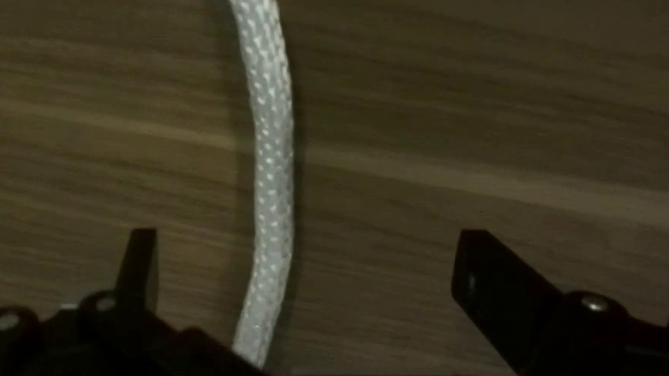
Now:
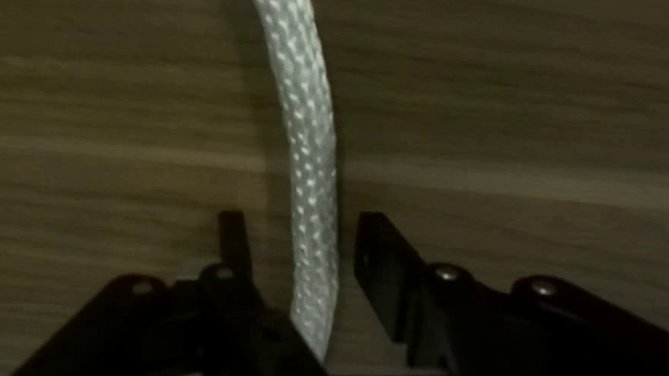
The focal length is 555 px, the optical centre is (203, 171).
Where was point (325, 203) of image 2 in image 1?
[282, 179]
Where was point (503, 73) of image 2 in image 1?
[451, 78]
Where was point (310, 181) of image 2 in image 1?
[269, 159]
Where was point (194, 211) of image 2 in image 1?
[173, 180]
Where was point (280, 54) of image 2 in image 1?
[248, 48]
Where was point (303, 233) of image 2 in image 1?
[262, 205]
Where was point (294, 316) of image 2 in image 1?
[254, 280]
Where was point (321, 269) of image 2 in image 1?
[275, 238]
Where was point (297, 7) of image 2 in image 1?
[263, 10]
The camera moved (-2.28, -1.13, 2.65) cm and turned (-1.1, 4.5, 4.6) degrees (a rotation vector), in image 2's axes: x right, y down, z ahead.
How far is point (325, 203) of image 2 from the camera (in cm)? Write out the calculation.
In image 1: (282, 179)
Lens distortion: small
Without the rotation = (282, 179) rotated by (1.1, -4.5, -4.6) degrees = (238, 164)
Shift in x = 238 - 325 = -87 px
Pixels from centre = 238 - 203 = 35 px
Depth = (focal length * move right - pixels from centre * move ahead) / shift = (555 * (-2.28) - 35 * 2.65) / (-87) = (-1265.4 - 92.75) / (-87) = -1358.15 / (-87) = 15.6 cm
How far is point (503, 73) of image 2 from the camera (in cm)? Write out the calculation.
In image 1: (451, 78)
Lens distortion: small
Without the rotation = (451, 78) rotated by (1.1, -4.5, -4.6) degrees = (393, 53)
Shift in x = 393 - 503 = -110 px
Pixels from centre = 393 - 203 = 190 px
Depth = (focal length * move right - pixels from centre * move ahead) / shift = (555 * (-2.28) - 190 * 2.65) / (-110) = (-1265.4 - 503.5) / (-110) = -1768.9 / (-110) = 16.1 cm
